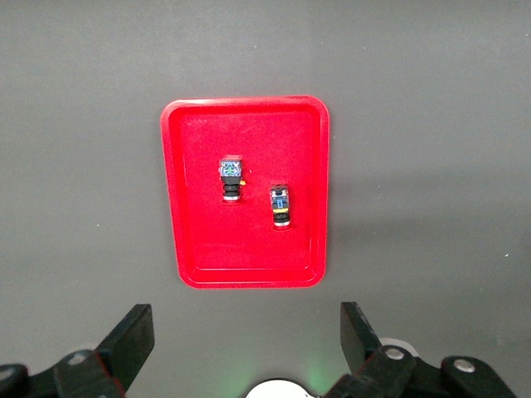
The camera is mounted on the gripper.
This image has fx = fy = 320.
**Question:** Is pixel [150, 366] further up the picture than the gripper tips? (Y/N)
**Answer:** N

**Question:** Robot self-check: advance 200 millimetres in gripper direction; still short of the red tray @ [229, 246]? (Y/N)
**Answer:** Y

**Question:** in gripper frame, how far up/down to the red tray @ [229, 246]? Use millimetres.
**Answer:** down by 57 millimetres

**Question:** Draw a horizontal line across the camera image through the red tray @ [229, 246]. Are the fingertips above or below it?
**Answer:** below

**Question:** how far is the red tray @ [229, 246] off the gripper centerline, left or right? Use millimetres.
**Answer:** left by 62 millimetres

